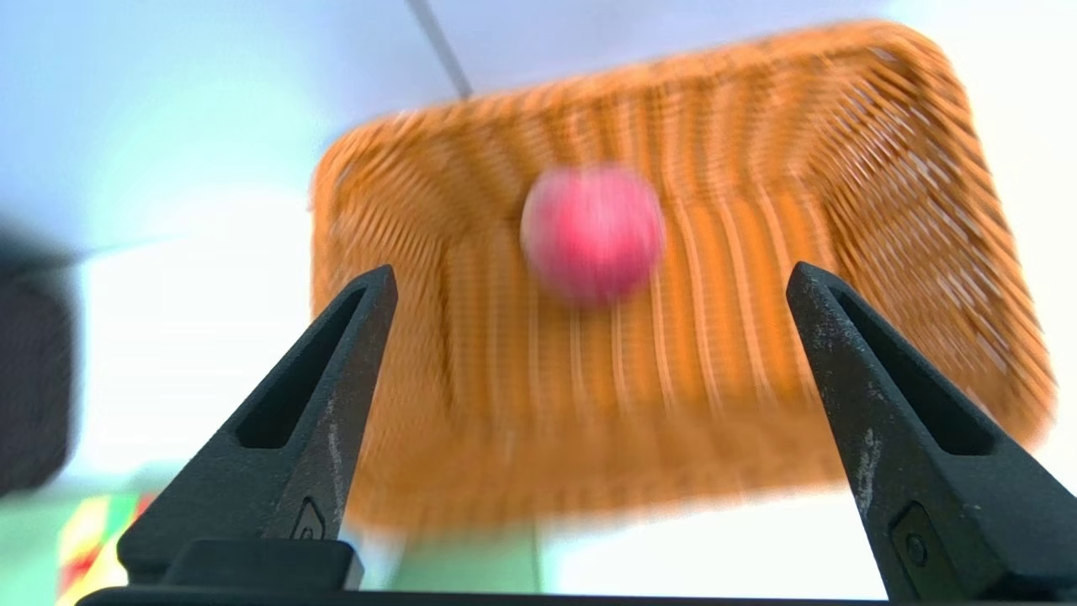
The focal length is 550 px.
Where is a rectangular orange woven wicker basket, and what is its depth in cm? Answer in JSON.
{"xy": [637, 406], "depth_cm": 29.8}
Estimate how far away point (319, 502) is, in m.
0.083
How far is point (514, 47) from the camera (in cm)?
25.4
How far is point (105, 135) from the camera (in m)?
0.297
